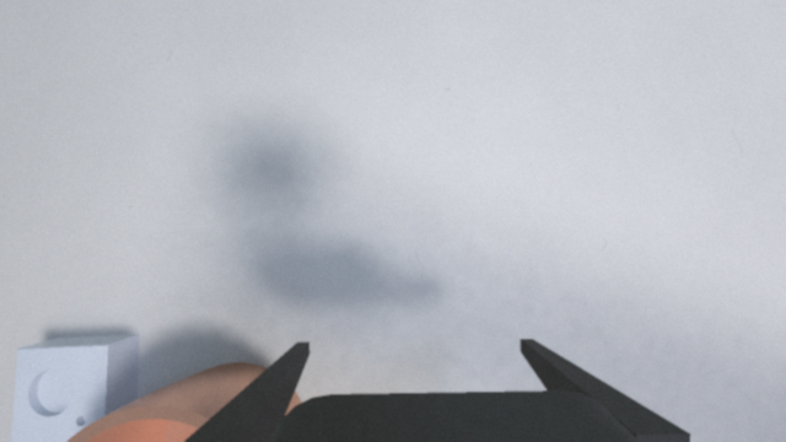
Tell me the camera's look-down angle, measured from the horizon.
85 deg
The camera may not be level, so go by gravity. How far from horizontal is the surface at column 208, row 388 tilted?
85 deg
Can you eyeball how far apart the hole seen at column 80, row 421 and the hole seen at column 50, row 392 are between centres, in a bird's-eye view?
2cm
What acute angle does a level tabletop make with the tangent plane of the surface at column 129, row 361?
90 deg
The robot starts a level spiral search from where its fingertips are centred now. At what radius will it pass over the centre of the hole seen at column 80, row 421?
19cm
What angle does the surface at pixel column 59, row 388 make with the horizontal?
0 deg
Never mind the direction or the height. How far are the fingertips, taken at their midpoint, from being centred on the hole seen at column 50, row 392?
20cm
